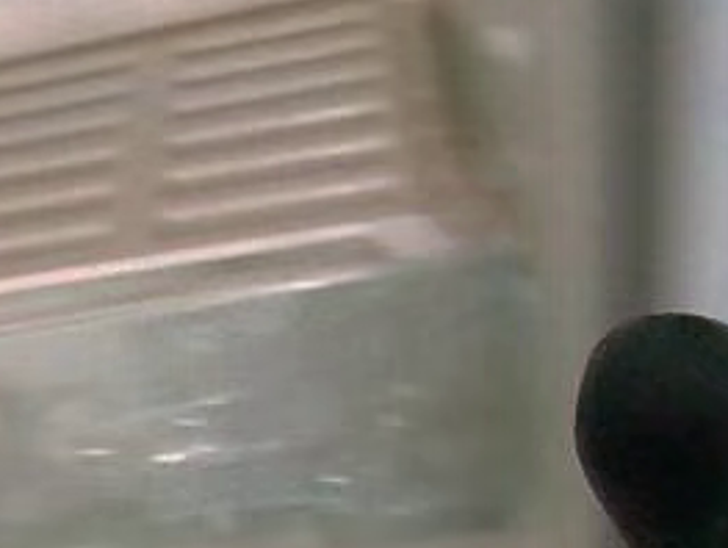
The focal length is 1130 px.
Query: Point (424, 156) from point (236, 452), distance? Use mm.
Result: Approx. 205 millimetres
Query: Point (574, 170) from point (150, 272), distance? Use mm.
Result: Approx. 203 millimetres
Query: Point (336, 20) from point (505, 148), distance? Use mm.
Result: Approx. 196 millimetres
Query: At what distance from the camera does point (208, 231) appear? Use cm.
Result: Approx. 54 centimetres
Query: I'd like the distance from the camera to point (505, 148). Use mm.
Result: Approx. 527 millimetres
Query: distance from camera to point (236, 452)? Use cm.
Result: Approx. 64 centimetres
